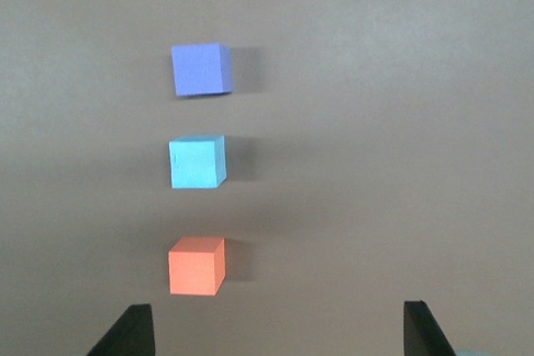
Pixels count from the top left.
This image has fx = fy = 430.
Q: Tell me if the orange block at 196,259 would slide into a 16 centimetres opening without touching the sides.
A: yes
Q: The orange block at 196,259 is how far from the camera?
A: 22.4 inches.
